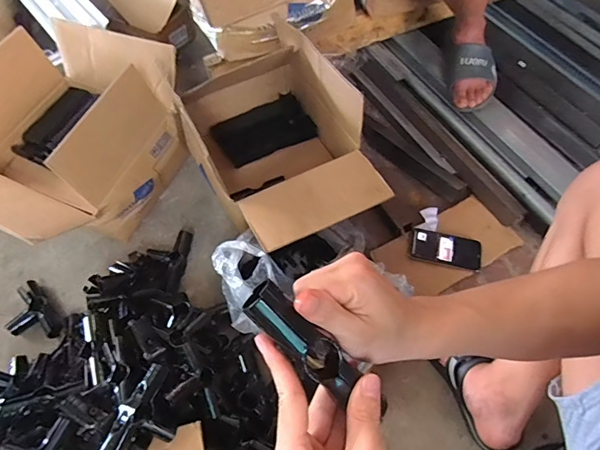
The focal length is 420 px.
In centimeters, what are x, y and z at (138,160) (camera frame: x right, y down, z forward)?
(-34.3, -13.7, 88.6)

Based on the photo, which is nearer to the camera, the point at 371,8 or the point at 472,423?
the point at 472,423

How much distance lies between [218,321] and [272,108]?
55.1cm

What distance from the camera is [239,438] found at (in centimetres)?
62.9

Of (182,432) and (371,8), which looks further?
(371,8)

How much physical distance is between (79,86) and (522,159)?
3.405ft

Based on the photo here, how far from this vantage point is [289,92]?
1.057 metres

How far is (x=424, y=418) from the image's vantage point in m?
0.714

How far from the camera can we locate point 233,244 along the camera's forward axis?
2.459 feet

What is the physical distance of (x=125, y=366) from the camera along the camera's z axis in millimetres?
634

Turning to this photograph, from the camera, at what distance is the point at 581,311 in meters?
0.360

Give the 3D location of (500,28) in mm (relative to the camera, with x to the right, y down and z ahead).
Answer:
(553, -542, 1155)

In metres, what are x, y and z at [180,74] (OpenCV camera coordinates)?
(-0.346, -0.438, 1.217)

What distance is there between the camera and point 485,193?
2.986 feet

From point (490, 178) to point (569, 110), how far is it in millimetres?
276

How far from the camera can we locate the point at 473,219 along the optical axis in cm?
89.8

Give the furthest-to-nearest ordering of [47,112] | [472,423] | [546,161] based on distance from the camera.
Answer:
[47,112]
[546,161]
[472,423]

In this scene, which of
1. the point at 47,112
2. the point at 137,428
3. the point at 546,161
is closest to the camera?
the point at 137,428

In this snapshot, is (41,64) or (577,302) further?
(41,64)

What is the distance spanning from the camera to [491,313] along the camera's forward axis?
356 millimetres

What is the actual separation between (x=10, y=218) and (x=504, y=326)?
78.0 cm

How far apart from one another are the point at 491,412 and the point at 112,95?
873 millimetres

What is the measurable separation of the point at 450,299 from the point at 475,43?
29.85 inches
